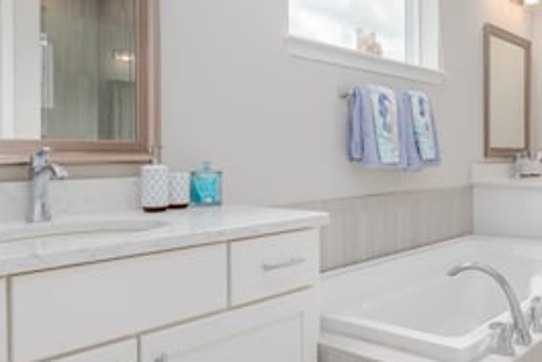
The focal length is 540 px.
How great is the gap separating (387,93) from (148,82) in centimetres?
111

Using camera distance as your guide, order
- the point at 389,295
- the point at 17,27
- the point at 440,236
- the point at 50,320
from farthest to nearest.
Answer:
1. the point at 440,236
2. the point at 389,295
3. the point at 17,27
4. the point at 50,320

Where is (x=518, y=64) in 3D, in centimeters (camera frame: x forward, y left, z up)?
(358, -179, 84)

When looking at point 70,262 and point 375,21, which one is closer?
point 70,262

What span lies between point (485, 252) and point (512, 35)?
1.63 m

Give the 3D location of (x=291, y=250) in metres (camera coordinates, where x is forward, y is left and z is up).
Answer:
(1.46, -0.07, -0.18)

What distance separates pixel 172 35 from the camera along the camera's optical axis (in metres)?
1.79

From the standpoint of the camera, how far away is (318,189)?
2241 millimetres

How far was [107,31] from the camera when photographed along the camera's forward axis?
5.47 ft

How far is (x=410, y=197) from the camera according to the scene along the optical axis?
2.68 m

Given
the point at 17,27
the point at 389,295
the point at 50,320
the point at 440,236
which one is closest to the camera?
the point at 50,320

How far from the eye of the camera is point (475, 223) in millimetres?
3150

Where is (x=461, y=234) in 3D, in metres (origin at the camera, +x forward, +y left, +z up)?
(3.05, -1.14, -0.31)

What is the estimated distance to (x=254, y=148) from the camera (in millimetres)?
2017

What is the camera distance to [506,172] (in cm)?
340

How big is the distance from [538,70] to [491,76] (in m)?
0.80

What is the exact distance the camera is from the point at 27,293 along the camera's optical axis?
3.35 ft

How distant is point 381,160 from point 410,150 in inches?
9.8

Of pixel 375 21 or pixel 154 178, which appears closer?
pixel 154 178

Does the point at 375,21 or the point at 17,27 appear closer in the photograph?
the point at 17,27

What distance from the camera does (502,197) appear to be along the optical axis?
303 cm

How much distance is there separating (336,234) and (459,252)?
87 cm

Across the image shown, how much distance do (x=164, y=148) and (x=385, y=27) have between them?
148 cm
